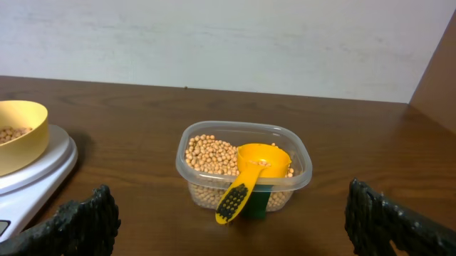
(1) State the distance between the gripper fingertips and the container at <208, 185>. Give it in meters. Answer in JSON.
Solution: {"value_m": 0.147}
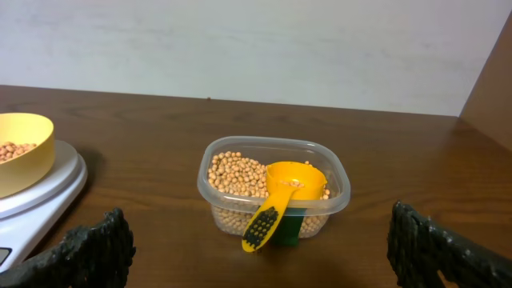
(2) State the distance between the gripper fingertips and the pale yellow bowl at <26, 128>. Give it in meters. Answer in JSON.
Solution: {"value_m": 0.350}
